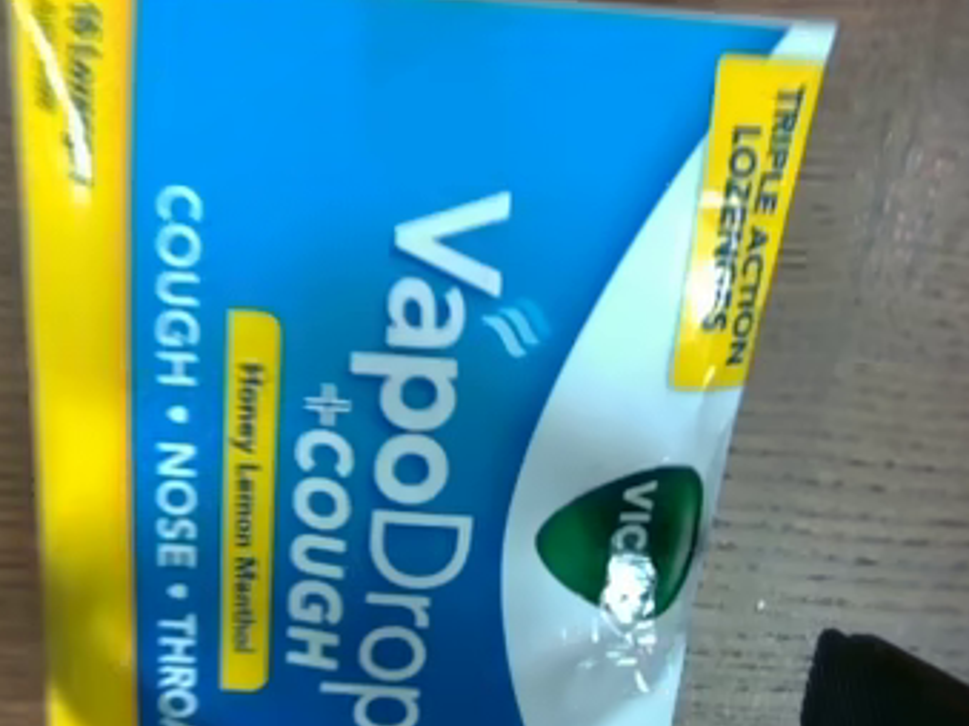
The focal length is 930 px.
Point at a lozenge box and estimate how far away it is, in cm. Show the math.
Location: (395, 393)
Edge pixels: (32, 403), (738, 403)
Size in the image = 738 - 32 = 706 px
Actual size ≈ 7.7 cm
Distance = focal length × actual size / size in the image = 930 × 7.7 / 706 = 10.1 cm
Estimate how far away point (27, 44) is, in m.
0.089
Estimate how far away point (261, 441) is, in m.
0.099
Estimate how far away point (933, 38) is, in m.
0.120
